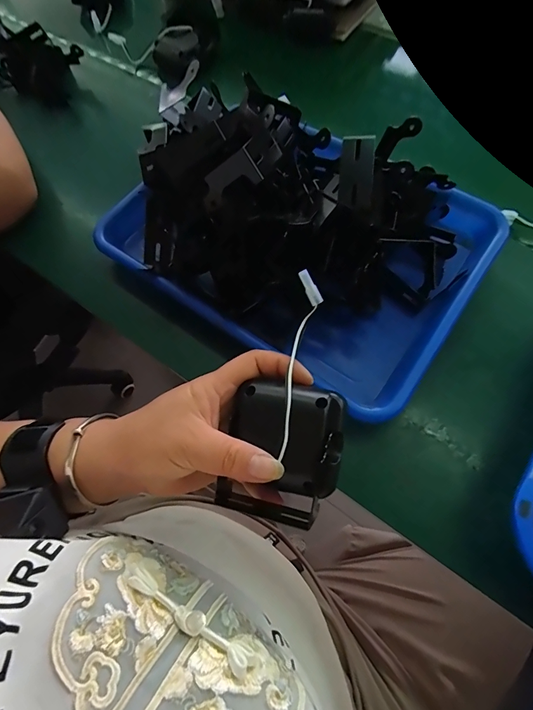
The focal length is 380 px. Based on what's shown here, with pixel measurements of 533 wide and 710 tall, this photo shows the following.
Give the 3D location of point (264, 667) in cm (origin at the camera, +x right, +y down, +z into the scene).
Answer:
(-0.1, 15.9, 19.2)

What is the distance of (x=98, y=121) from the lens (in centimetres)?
53.7

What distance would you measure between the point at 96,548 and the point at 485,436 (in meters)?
0.28

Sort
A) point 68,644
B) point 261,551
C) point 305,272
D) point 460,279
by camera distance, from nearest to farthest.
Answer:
point 68,644
point 305,272
point 460,279
point 261,551

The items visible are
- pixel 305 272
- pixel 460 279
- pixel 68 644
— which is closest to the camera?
pixel 68 644

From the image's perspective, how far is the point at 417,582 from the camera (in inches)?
18.22

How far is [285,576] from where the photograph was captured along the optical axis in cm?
37.1

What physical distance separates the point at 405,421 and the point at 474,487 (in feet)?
0.22

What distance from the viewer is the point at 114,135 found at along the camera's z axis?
21.92 inches

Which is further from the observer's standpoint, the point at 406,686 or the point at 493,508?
the point at 406,686

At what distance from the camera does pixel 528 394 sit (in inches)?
12.23

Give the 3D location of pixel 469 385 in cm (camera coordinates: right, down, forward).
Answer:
(17.0, 2.5, 31.7)

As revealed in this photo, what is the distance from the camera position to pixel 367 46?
21.57 inches

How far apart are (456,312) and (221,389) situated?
0.682 feet

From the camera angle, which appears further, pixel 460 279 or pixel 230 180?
pixel 460 279

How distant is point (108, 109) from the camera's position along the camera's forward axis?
53.6 cm

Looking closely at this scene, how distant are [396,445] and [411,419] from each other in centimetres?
2.4

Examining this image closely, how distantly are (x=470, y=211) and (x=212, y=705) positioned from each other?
1.337 ft

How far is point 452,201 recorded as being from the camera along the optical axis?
35.7cm

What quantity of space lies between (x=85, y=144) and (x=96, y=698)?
0.62 metres

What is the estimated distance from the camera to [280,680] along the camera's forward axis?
0.627 feet

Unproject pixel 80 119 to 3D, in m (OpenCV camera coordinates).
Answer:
(-0.257, -0.327, 0.524)

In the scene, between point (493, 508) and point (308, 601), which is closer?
point (493, 508)
